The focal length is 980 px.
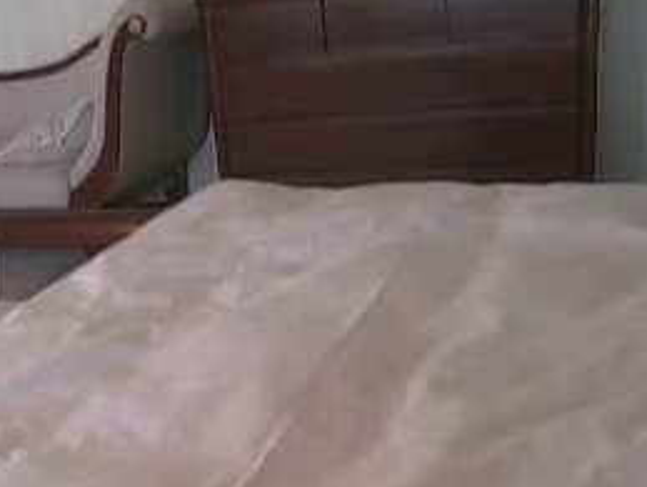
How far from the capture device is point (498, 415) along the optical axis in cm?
82.3

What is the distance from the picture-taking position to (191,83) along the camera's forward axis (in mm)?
3445

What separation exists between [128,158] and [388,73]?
85.4cm

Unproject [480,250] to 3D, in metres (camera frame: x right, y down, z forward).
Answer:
(0.190, 0.013, 1.263)

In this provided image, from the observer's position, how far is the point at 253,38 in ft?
10.32

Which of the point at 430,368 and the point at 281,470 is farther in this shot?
the point at 430,368

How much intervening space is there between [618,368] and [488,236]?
1.347 feet

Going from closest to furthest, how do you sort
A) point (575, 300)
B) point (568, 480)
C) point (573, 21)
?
point (568, 480), point (575, 300), point (573, 21)

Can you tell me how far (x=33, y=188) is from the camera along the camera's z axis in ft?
10.60

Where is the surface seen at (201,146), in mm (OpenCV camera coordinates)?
(-461, -357, 3690)

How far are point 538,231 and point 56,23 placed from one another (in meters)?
2.99

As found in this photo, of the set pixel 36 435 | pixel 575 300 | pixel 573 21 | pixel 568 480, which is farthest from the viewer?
pixel 573 21

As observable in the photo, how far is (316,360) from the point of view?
3.088 feet

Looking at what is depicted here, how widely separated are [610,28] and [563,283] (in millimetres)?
2409

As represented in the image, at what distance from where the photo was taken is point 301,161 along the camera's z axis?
10.532 feet

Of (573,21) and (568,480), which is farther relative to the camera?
(573,21)

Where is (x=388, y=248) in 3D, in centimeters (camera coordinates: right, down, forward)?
(7.8, 0.9, 126.4)

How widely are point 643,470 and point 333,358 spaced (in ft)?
1.03

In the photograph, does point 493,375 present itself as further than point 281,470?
Yes

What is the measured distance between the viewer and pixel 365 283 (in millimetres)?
1143

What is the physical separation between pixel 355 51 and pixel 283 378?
2284mm

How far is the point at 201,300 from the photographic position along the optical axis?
1.18m

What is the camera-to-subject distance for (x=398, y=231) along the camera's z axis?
1333mm
